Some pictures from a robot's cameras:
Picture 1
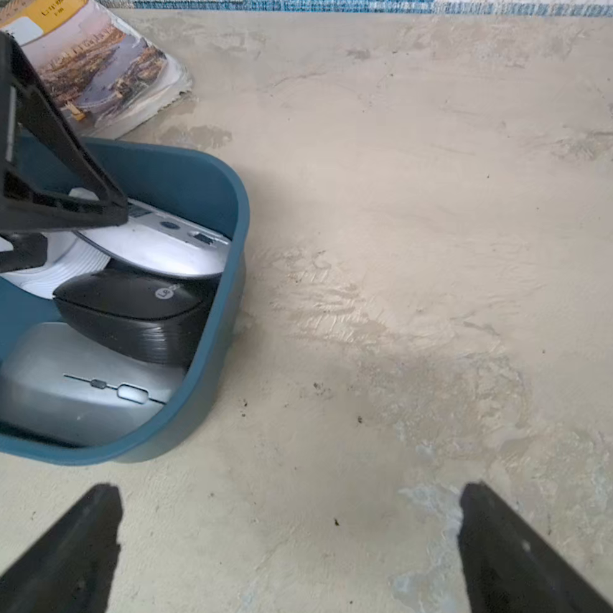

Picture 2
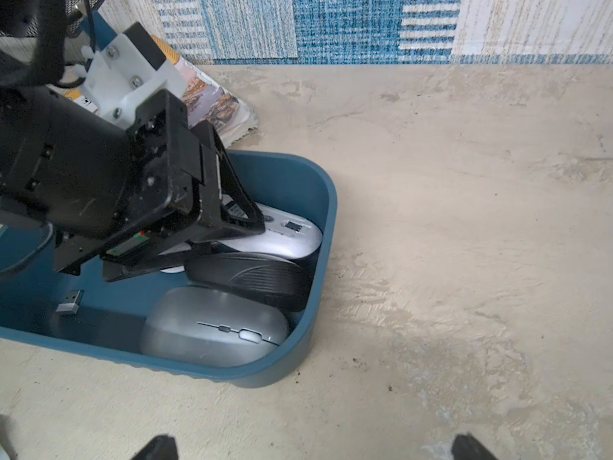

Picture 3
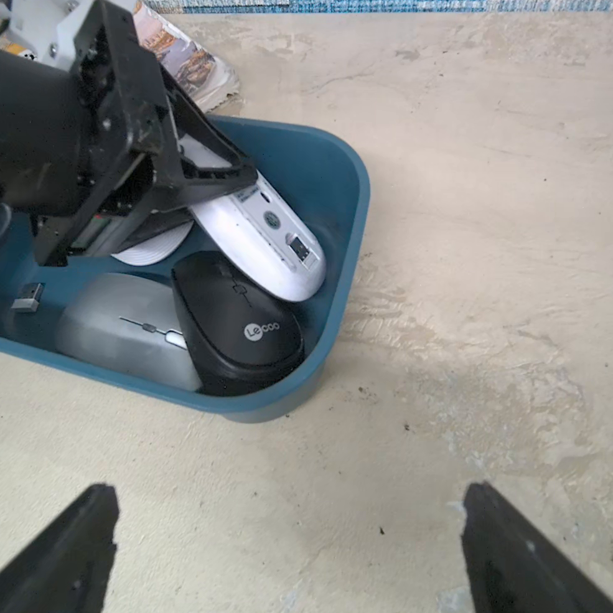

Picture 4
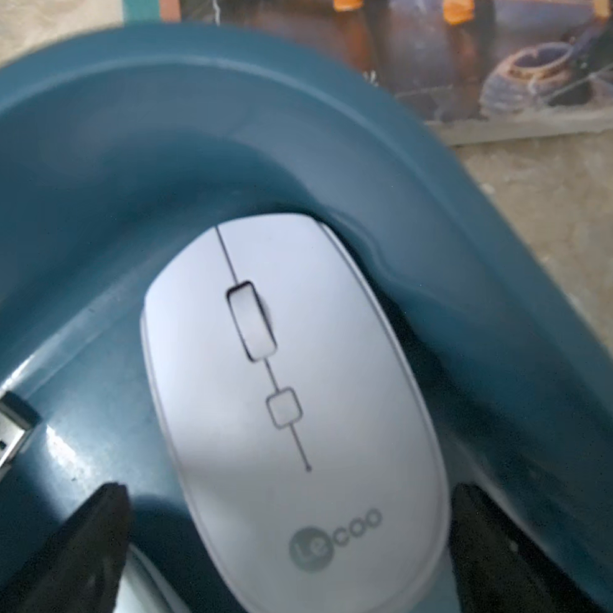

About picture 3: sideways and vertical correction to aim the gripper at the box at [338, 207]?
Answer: 2.9 centimetres to the right / 0.3 centimetres up
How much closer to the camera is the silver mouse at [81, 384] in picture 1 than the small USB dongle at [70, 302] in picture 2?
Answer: 6.1 centimetres
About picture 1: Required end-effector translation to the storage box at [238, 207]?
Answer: 3.0 centimetres to the left / 1.4 centimetres up / 16.2 centimetres forward
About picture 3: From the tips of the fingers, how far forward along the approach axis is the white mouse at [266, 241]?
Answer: 15.6 centimetres
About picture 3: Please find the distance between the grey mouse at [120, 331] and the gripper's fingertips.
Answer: 17.6 centimetres
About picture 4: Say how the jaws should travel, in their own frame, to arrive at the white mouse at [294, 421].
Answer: 0.1 centimetres to the right / 2.2 centimetres up / 0.4 centimetres forward
